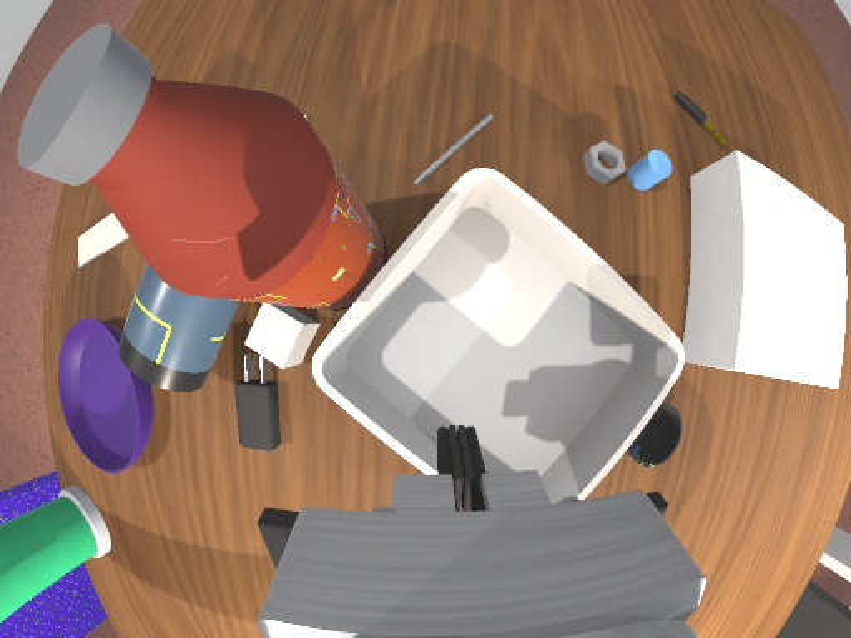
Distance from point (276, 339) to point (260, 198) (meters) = 0.137
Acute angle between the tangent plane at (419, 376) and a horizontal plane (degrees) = 0
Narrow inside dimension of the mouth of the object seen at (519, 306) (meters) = 0.132
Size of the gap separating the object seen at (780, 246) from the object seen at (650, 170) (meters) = 0.041
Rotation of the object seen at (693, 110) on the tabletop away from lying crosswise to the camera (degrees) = 41
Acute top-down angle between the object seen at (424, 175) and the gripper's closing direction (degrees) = 46
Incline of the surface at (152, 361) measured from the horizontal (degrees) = 27
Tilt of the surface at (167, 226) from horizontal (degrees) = 62
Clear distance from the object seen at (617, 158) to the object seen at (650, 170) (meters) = 0.010
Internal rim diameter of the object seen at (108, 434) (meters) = 0.133
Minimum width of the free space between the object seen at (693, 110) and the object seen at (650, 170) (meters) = 0.090
